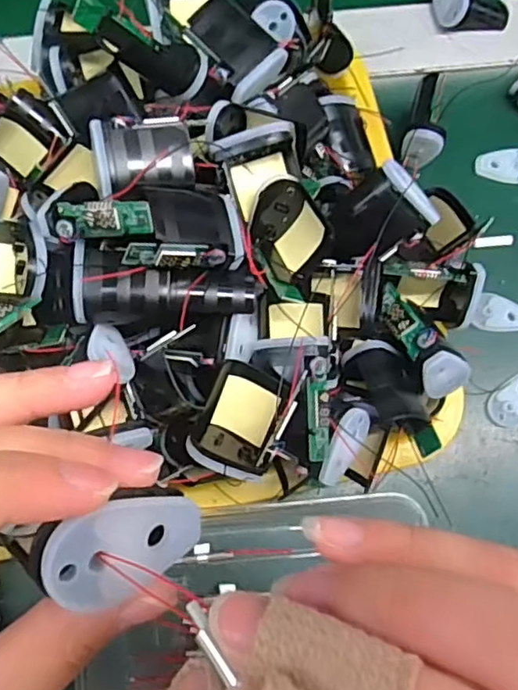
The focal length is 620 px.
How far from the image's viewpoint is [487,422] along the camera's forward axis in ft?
1.193

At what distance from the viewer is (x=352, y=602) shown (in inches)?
4.11

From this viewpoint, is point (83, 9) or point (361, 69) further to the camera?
point (361, 69)

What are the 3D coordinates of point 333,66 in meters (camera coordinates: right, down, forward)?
(0.042, -0.161, 0.368)

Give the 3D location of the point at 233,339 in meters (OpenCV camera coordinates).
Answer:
(-0.011, -0.002, 0.267)

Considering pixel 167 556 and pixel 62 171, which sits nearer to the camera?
pixel 167 556

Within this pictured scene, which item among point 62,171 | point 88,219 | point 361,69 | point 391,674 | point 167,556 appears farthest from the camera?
point 361,69

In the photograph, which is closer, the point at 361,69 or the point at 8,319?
the point at 8,319

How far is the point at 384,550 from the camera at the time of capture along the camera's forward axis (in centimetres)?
12.4

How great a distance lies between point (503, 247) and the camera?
1.262 feet

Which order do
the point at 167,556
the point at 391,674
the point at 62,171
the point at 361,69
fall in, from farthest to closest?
the point at 361,69
the point at 62,171
the point at 167,556
the point at 391,674

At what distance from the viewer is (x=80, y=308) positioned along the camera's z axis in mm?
262

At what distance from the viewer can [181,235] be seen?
251mm

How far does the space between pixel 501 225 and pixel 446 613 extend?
0.335 metres

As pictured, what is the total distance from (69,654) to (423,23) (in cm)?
42.1

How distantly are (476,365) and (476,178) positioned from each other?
0.118m

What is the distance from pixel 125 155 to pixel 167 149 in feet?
0.061

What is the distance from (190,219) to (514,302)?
216 millimetres

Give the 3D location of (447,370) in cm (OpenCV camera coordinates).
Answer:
(8.4, 1.1, 28.4)

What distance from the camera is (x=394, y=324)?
292 millimetres

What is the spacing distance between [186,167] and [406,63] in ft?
0.698

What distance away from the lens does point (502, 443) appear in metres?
0.361

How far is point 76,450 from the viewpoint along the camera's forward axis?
12.9 cm
